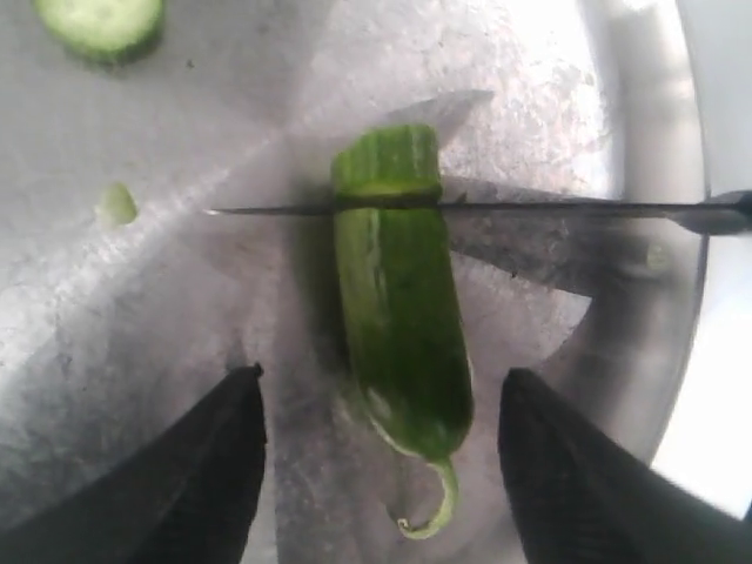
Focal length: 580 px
the knife seen at (x=505, y=210) lateral side vs the fingertips: Right
the glossy green vegetable seen at (x=400, y=317) in-plane fingertip correction: Right by 0.00 metres / up by 0.02 metres
gap fingertips the steel plate seen at (x=189, y=270): 0.05 metres
sensor-to-glossy green vegetable seen at (x=400, y=317) distance: 0.11 metres
the knife seen at (x=505, y=210) along-axis offset from the gripper tips: 0.04 metres
